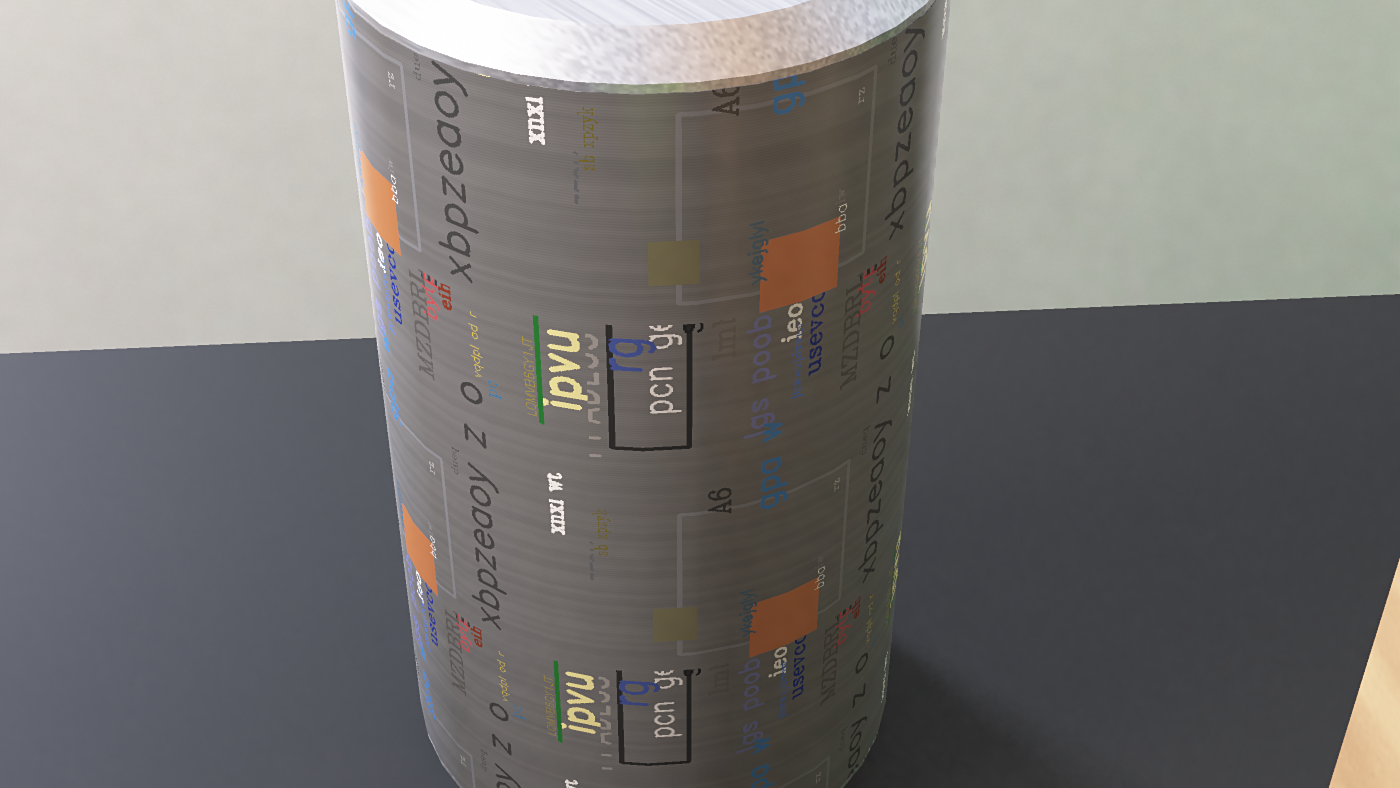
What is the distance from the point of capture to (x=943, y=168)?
0.605 m

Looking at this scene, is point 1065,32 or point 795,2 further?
point 1065,32

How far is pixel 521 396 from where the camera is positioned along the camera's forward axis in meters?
0.208

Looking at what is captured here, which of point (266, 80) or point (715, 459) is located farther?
point (266, 80)

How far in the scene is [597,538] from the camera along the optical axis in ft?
0.715

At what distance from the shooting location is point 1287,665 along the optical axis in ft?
0.939

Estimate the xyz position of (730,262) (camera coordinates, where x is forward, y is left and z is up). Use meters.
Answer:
(0.196, -0.003, 0.013)

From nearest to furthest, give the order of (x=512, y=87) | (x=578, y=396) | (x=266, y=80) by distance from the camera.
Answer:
(x=512, y=87), (x=578, y=396), (x=266, y=80)

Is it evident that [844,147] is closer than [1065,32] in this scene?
Yes

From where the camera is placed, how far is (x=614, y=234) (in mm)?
192

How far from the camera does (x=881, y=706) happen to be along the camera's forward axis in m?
0.268

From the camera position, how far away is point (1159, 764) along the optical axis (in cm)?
27.1

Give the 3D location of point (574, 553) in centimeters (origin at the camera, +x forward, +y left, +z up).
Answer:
(22.0, 1.4, -1.8)

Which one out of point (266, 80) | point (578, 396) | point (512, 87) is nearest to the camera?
point (512, 87)

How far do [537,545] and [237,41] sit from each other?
376 millimetres

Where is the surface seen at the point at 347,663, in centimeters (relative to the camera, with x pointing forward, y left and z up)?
(28.6, 5.2, -3.9)

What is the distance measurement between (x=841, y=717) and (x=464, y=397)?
0.235ft

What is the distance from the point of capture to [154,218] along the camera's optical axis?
594 mm

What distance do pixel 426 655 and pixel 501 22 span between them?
9.9 centimetres

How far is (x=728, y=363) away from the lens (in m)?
0.204

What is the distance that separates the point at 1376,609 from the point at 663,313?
0.491 ft

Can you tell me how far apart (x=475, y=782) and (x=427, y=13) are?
112mm

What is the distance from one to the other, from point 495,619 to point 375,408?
0.352ft
